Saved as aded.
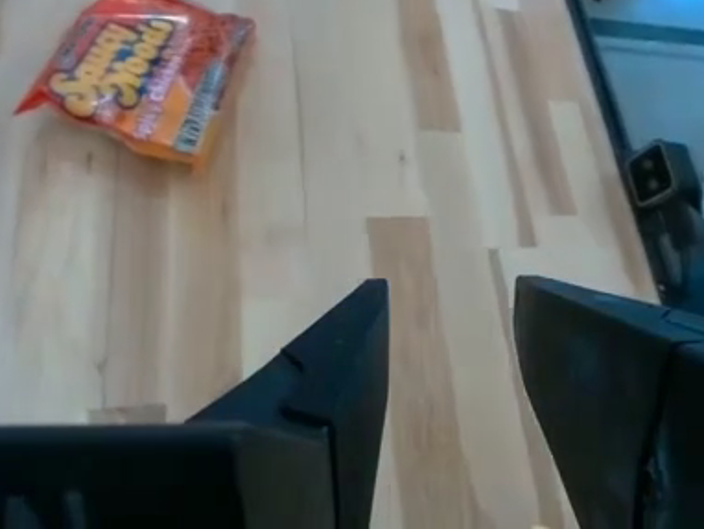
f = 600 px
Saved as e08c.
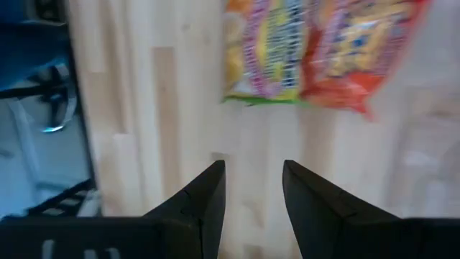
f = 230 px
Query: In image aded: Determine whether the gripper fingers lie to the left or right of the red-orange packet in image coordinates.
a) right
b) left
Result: a
